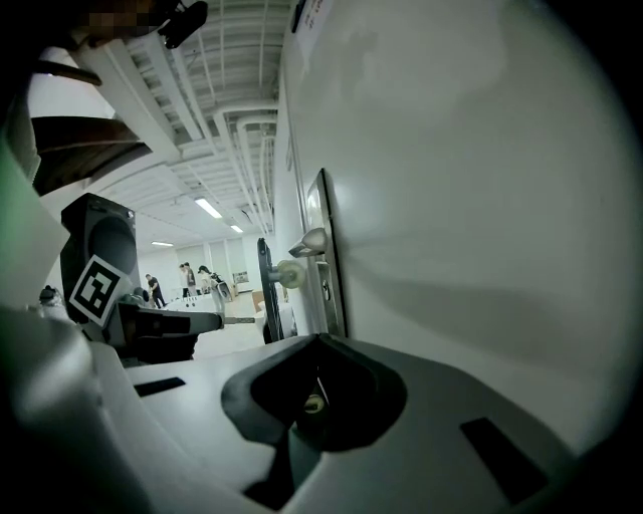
Prompt: From the camera, how far is the spot at pixel [319, 213]? I need it in metres. Digits only.
Response: 0.241

Prompt: Need to know how much deeper the spot at pixel [221, 350] is than the spot at pixel [396, 243]. I need it in metres. Digits only.
Response: 1.779

Prompt: How far does the camera sit from the spot at pixel [217, 261]? I need it in metres. Digits only.
Response: 5.232

Prompt: For the spot at pixel [325, 289] and the spot at pixel [407, 150], how much farther from the camera is the first? I need it in metres. Digits only.
Response: 0.191

Prompt: What distance separates the spot at pixel [193, 213] from the camera? I need it in metres. Digits only.
Response: 2.819

